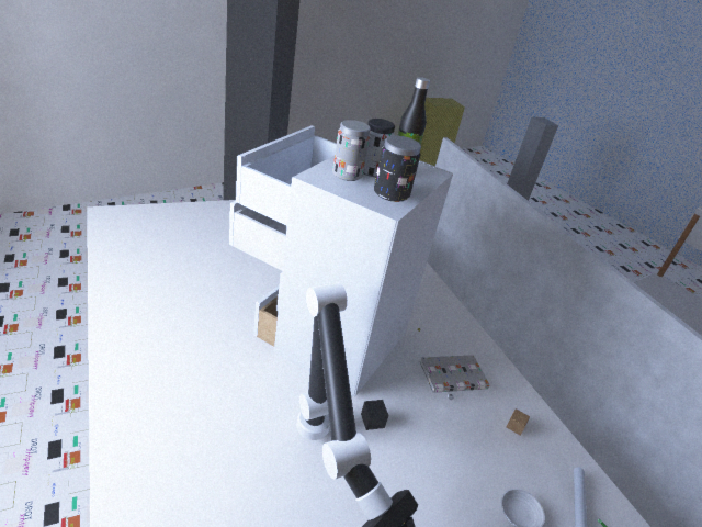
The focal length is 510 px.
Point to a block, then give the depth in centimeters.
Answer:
[374,414], 128.4 centimeters

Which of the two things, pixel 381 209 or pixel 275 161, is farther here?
pixel 275 161

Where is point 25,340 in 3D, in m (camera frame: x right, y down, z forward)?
(-1.407, 0.334, 2.211)

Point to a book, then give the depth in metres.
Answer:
[453,373], 1.494 metres

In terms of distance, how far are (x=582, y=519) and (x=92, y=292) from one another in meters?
1.459

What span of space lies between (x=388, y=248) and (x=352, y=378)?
1.380 feet

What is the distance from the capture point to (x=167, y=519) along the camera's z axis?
104.5 cm

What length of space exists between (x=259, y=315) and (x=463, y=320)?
2.306 ft

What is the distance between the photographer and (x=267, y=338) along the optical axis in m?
1.482

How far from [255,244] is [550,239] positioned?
1.103m

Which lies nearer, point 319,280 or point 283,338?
point 319,280

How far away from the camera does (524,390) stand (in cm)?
151.0

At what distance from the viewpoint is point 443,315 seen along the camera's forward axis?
5.702ft

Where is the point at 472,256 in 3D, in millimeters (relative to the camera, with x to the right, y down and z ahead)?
(541, -32, 2282)

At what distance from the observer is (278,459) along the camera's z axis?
119.6cm

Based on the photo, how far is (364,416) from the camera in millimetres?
1312

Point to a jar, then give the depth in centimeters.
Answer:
(397, 168), 109.0 centimeters

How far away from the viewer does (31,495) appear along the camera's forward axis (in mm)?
1688

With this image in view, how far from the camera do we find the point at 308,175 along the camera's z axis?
118.3cm

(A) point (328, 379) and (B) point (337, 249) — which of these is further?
(B) point (337, 249)
